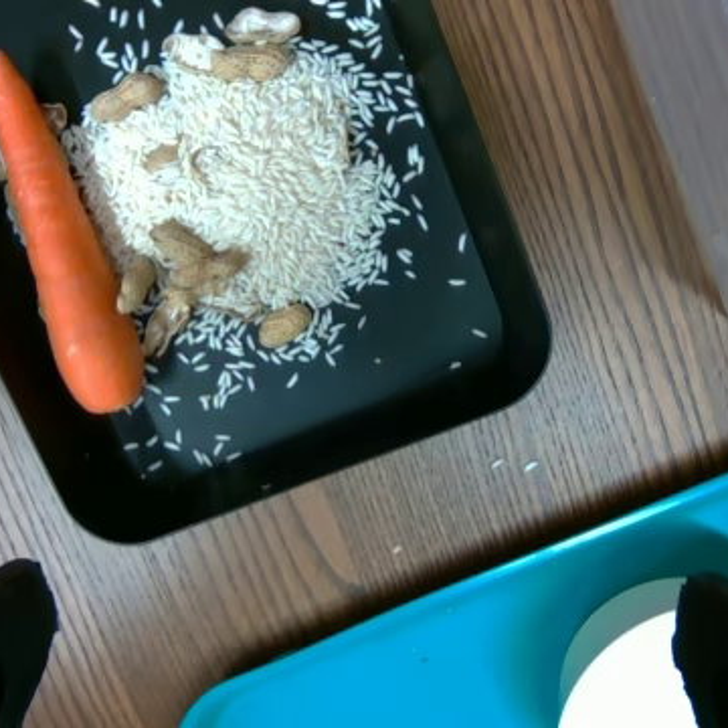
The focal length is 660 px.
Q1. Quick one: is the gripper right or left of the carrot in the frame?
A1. right

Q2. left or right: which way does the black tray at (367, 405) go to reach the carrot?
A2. left

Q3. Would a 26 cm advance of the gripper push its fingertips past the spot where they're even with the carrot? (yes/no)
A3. yes

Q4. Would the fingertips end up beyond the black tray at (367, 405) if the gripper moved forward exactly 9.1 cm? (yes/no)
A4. no

